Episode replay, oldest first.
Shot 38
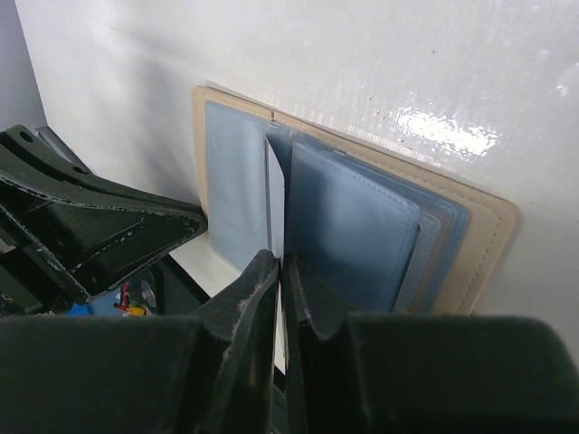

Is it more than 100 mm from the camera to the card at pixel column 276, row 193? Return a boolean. true
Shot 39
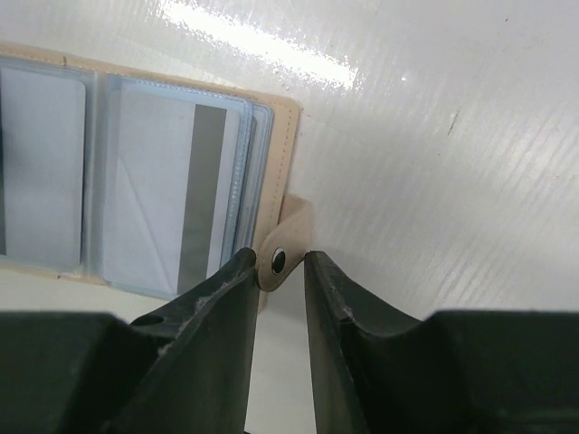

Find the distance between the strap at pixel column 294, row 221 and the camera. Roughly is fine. about 148 mm
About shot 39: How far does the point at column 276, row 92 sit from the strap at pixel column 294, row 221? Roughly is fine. about 55 mm
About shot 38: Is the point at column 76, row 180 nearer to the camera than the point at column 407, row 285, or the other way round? the point at column 407, row 285
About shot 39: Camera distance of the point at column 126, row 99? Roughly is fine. about 150 mm
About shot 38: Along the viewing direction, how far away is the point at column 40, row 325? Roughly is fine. about 33 mm
